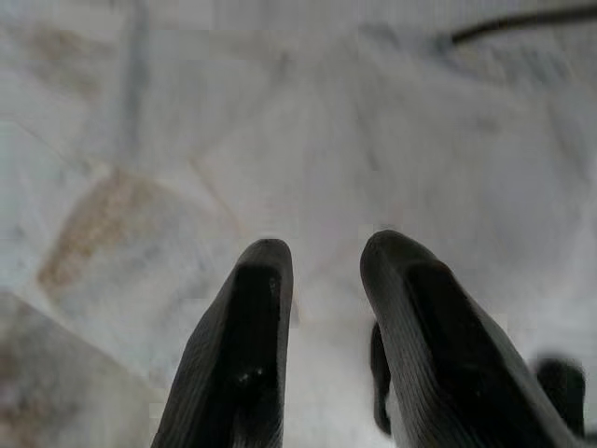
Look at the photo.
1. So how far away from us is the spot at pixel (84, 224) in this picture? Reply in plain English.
742 millimetres or so.
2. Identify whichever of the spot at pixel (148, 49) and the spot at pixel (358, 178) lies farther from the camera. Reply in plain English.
My answer is the spot at pixel (148, 49).
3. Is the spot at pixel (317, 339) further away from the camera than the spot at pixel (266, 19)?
No
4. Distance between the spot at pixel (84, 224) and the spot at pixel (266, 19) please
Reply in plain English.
It comes to 578 millimetres.
